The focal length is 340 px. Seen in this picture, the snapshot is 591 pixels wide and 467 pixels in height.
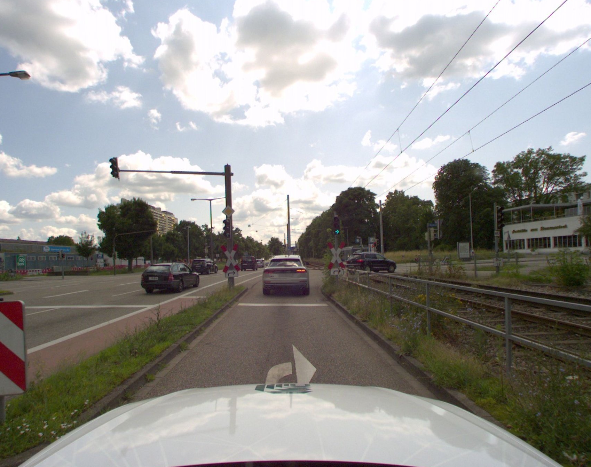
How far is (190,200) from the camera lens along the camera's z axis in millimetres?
47983

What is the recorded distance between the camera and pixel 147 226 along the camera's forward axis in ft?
171

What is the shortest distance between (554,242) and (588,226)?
35.7 meters

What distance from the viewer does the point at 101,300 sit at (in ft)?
41.7

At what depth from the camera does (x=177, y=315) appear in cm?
805

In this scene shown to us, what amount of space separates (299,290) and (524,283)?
918 cm

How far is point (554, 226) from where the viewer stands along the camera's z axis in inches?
1893

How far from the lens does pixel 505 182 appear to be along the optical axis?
6493 centimetres

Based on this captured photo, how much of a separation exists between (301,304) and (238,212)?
5.71m

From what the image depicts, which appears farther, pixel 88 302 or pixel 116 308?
pixel 88 302

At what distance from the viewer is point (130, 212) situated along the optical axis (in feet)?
174

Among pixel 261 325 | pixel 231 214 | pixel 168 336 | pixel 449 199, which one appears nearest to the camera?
pixel 168 336

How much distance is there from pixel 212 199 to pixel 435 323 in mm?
45075

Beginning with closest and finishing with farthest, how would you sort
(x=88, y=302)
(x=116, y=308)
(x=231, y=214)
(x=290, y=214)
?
(x=116, y=308)
(x=88, y=302)
(x=231, y=214)
(x=290, y=214)

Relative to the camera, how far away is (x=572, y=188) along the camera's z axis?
6354cm

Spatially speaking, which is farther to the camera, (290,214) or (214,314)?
(290,214)

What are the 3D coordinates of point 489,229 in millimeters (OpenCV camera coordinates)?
(31887, -396, 58266)

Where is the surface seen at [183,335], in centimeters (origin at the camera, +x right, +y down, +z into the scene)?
(-205, 182, 587)

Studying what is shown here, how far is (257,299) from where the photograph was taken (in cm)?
1273

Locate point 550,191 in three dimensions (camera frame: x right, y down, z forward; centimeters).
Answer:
(4510, -712, 6359)

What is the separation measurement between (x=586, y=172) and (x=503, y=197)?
1627 cm

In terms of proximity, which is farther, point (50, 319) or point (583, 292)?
point (583, 292)

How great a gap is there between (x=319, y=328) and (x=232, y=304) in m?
4.66
